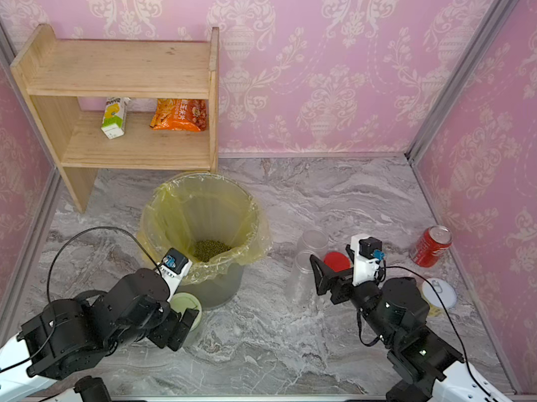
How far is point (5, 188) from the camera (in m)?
0.983
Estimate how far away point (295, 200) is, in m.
1.113
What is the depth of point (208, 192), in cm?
84.5
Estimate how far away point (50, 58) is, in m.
0.832
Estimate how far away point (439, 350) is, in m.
0.588
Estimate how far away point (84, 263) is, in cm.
98.6
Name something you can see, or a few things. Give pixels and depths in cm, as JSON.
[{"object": "orange snack bag", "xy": [171, 114], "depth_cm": 96.6}, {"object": "pile of green mung beans", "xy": [206, 249], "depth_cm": 98.6}, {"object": "red soda can", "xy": [434, 241], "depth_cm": 90.1}, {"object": "green white carton box", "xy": [113, 125], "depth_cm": 94.5}, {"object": "wooden two-tier shelf", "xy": [101, 104], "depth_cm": 99.0}]
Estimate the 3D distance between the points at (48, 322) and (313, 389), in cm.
59.7
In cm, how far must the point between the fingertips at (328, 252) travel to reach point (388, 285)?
18.9
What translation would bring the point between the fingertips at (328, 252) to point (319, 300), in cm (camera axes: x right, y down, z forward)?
1.6, 14.1, 13.1
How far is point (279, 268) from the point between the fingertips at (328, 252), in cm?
21.3
